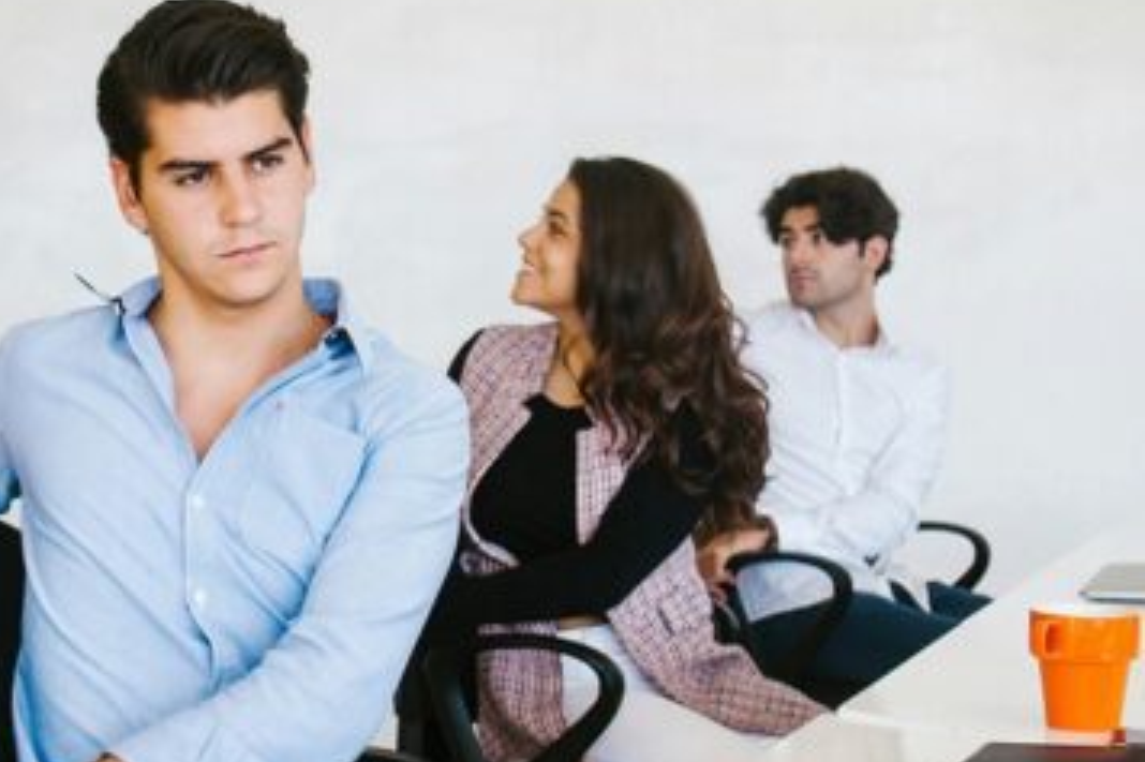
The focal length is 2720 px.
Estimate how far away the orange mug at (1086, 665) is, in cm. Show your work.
Edges: (1086, 608), (1086, 738)
Actual span ≈ 10.0 cm
Apparent span = 738 - 608 = 130 px
Distance = focal length * actual span / apparent span = 2720 * 10.0 / 130 = 209.2 cm
